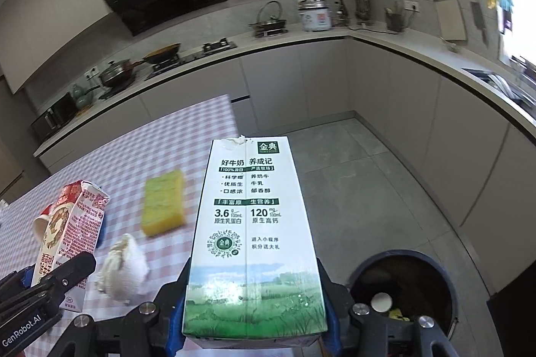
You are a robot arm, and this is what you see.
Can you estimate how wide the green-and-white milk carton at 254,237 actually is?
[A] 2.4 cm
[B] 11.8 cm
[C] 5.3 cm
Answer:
C
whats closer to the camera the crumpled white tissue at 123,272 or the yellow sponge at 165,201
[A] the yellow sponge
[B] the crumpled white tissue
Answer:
B
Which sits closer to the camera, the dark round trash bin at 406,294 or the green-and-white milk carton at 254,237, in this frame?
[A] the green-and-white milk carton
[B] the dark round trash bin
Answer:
A
